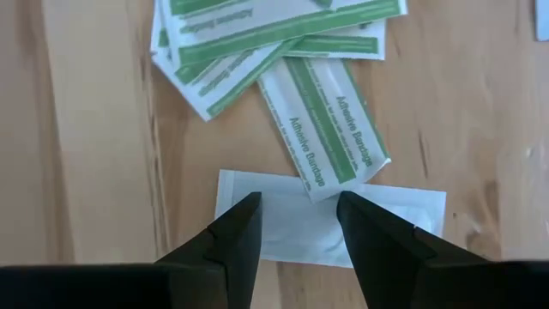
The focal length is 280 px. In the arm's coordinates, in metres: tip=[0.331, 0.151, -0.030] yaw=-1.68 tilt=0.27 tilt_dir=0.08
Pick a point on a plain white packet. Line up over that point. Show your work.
Plain white packet: pixel (304, 239)
Going straight down, the gripper lands at: (306, 202)
Offset right in the picture ≈ -0.001 m
Offset up in the picture ≈ -0.015 m
Picture right, in the arm's axes = (cos(yaw), sin(yaw)) = (cos(-1.68), sin(-1.68)) = (-0.109, -0.994)
Picture up, in the arm's axes = (-sin(yaw), cos(yaw)) = (0.994, -0.109)
Move = offset right × picture right + offset up × picture up = -0.001 × (-0.109, -0.994) + (-0.015) × (0.994, -0.109) = (-0.015, 0.003) m
Target = tip + move = (0.331, 0.151) + (-0.015, 0.003) = (0.316, 0.154) m
Length of the move = √((-0.015)² + 0.003²) = 0.015 m
Already lined up (within 0.02 m)? 0.015 < 0.02, so yes
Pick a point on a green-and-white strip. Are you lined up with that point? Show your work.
Green-and-white strip: pixel (334, 142)
Going straight down, the gripper lands at: (306, 202)
Offset right in the picture ≈ 0.011 m
Offset up in the picture ≈ 0.023 m
Picture right, in the arm's axes = (cos(yaw), sin(yaw)) = (cos(-1.68), sin(-1.68)) = (-0.109, -0.994)
Picture up, in the arm's axes = (-sin(yaw), cos(yaw)) = (0.994, -0.109)
Move = offset right × picture right + offset up × picture up = 0.011 × (-0.109, -0.994) + 0.023 × (0.994, -0.109) = (0.022, -0.013) m
Target = tip + move = (0.331, 0.151) + (0.022, -0.013) = (0.353, 0.138) m
Length of the move = √(0.022² + (-0.013)²) = 0.026 m
Lined up (within 0.02 m)? 0.026 ≥ 0.02, so no
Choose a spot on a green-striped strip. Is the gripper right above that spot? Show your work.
Green-striped strip: pixel (298, 64)
Going straight down, the gripper lands at: (306, 202)
Offset right in the picture ≈ -0.004 m
Offset up in the picture ≈ 0.052 m
Picture right, in the arm's axes = (cos(yaw), sin(yaw)) = (cos(-1.68), sin(-1.68)) = (-0.109, -0.994)
Picture up, in the arm's axes = (-sin(yaw), cos(yaw)) = (0.994, -0.109)
Move = offset right × picture right + offset up × picture up = -0.004 × (-0.109, -0.994) + 0.052 × (0.994, -0.109) = (0.052, -0.002) m
Target = tip + move = (0.331, 0.151) + (0.052, -0.002) = (0.383, 0.149) m
Length of the move = √(0.052² + (-0.002)²) = 0.052 m
Lined up (within 0.02 m)? 0.052 ≥ 0.02, so no
